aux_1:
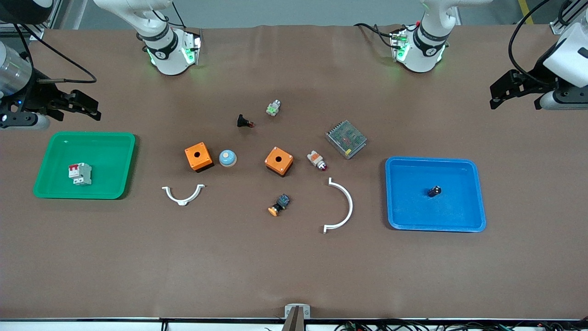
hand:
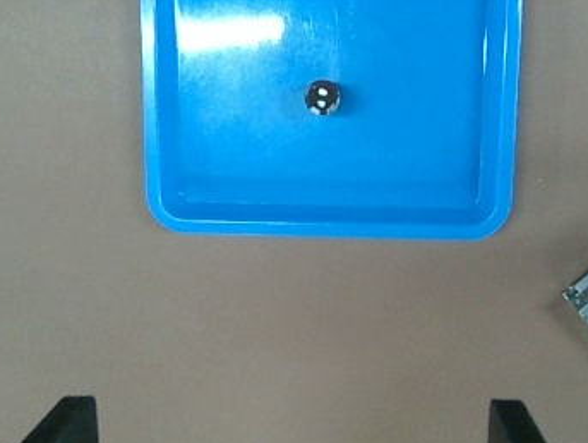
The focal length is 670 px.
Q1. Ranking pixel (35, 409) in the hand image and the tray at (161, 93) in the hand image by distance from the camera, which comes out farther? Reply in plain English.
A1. That's pixel (35, 409) in the hand image.

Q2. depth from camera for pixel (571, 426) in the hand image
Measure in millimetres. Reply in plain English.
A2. About 659 millimeters.

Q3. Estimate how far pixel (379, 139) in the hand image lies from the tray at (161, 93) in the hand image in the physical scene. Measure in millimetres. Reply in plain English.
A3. My estimate is 205 millimeters.

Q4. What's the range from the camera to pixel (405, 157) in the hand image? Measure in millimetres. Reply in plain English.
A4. It's about 617 millimeters away.

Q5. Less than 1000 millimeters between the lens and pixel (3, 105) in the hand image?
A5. yes

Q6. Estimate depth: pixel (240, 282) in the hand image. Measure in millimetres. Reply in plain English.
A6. Approximately 659 millimeters.

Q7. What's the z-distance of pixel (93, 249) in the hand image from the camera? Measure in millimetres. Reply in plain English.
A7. That's 666 millimeters.

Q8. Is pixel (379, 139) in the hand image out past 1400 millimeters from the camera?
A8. no

